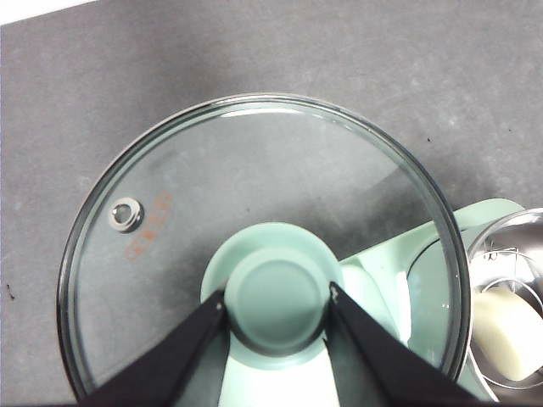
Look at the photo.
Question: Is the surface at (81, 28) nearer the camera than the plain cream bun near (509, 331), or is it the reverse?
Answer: The plain cream bun near (509, 331) sits closer.

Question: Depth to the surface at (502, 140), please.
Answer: It's roughly 0.456 m from the lens.

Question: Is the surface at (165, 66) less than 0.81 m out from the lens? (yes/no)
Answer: Yes

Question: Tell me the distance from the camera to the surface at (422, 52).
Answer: 0.473 m, roughly.

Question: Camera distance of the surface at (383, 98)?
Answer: 0.452 m.

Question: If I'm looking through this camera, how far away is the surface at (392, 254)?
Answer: I'd estimate 0.352 m.

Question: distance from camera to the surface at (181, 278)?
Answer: It's 0.397 m away.

